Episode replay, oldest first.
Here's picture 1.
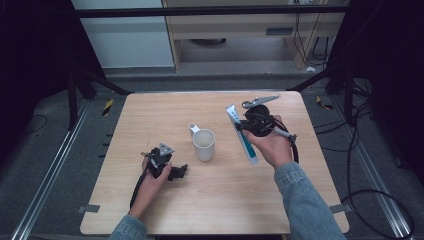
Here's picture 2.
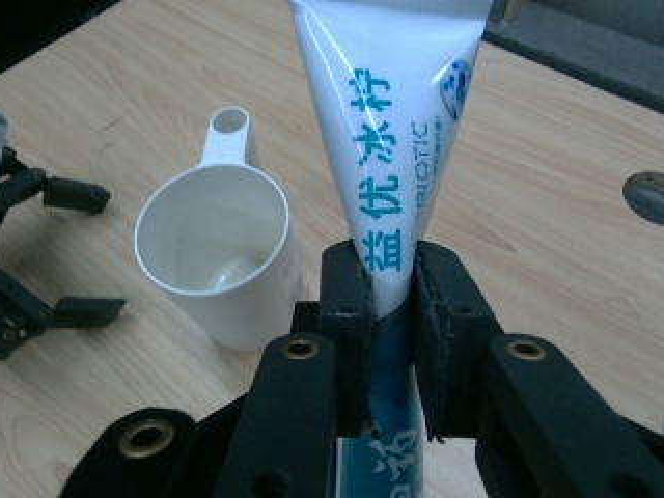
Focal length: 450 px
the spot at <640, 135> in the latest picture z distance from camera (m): 0.350
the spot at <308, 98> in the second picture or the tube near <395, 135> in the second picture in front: tube near <395, 135> in the second picture
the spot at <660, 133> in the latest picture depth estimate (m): 0.350
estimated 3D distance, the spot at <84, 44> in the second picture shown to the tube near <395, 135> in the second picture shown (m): 0.502
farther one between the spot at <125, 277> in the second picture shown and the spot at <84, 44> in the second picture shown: spot at <84, 44> in the second picture shown
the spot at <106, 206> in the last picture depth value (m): 0.359
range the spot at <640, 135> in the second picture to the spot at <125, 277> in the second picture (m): 0.410
